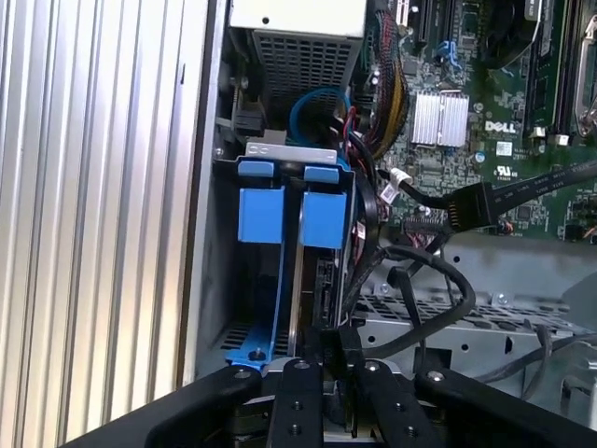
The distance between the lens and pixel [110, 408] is 13 in.
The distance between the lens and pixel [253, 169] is 7 in.
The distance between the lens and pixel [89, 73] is 13 in.
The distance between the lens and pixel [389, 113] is 9 in.
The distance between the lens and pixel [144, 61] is 13 in.
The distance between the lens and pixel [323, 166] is 7 in.
